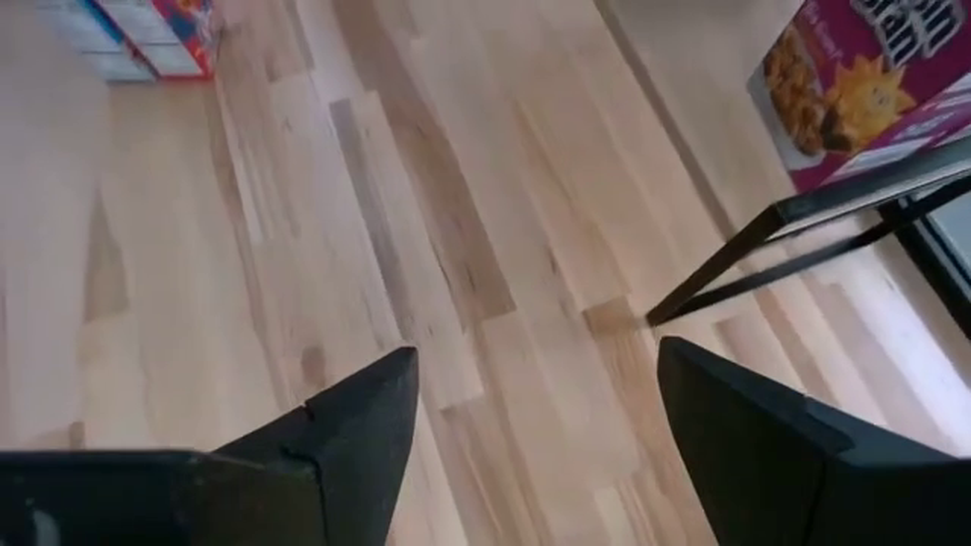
(1) How far off is the Raisin Bran box seen at (861, 81) from whoever took this picture (inches)? Tell me briefly.
Solution: Maybe 7.6 inches.
(2) does the tool need to go right to center on the Raisin Bran box seen at (861, 81)
Reply YES or NO.
Solution: YES.
(3) From the camera's perspective on the wrist, up or down to point at the Raisin Bran box seen at (861, 81)? Answer in a sentence.
Solution: Go up.
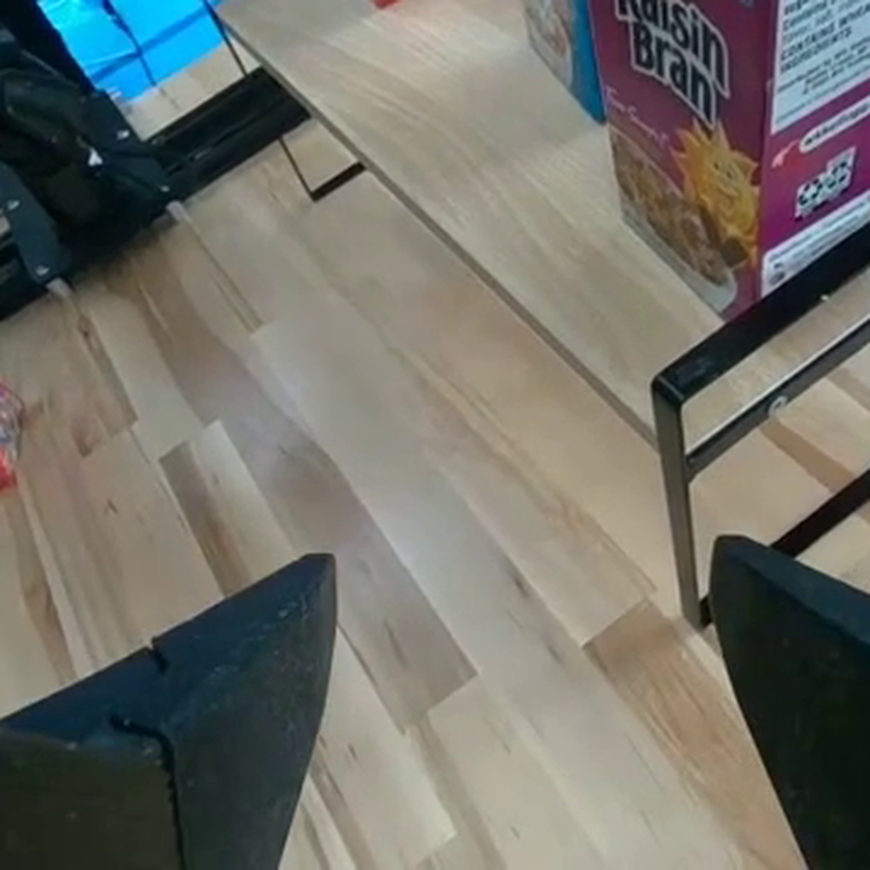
(4) How far off is the Raisin Bran box seen at (757, 85) from whoever took this picture (inches)? Tell me briefly.
Solution: Maybe 6.3 inches.
(5) does the tool need to go right to center on the Raisin Bran box seen at (757, 85)
Reply YES or NO.
Solution: YES.
(6) From the camera's perspective on the wrist, up or down to point at the blue cereal box seen at (573, 37)? Answer in a sentence.
Solution: Go up.
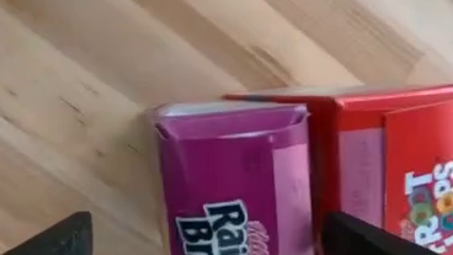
(7) How far off is the purple Raisin Bran box seen at (233, 145) from whoever took this picture (inches)? Tell me briefly.
Solution: Maybe 3.8 inches.
(8) does the tool need to go right to center on the red box seen at (388, 134)
Reply YES or NO.
Solution: YES.
(9) From the camera's perspective on the wrist, up or down to point at the purple Raisin Bran box seen at (233, 145)? Answer in a sentence.
Solution: Go up.
